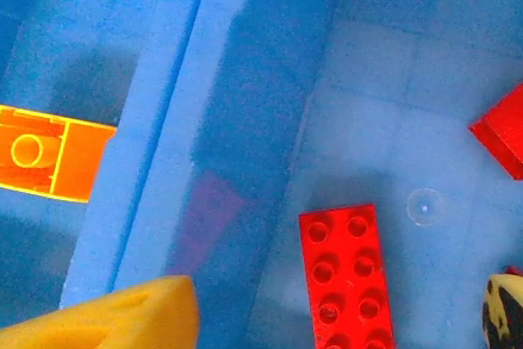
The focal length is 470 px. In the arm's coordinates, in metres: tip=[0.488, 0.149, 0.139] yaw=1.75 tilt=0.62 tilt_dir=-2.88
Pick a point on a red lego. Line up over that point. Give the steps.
Red lego: at (352, 319)
Where the gripper would land: (353, 248)
Error right in the image ≈ -0.001 m
Error up in the image ≈ -0.027 m
Image right, in the arm's axes = (cos(yaw), sin(yaw)) = (cos(1.75), sin(1.75)) = (-0.178, 0.984)
Image up, in the arm's axes = (-sin(yaw), cos(yaw)) = (-0.984, -0.178)
Move = error right × image right + error up × image up = -0.001 × (-0.178, 0.984) + (-0.027) × (-0.984, -0.178) = (0.027, 0.004) m
New position = tip + move = (0.488, 0.149) + (0.027, 0.004) = (0.515, 0.153) m
Length of the move = √(0.027² + 0.004²) = 0.027 m
Lined up already (within 0.02 m)? 0.027 ≥ 0.02, so no
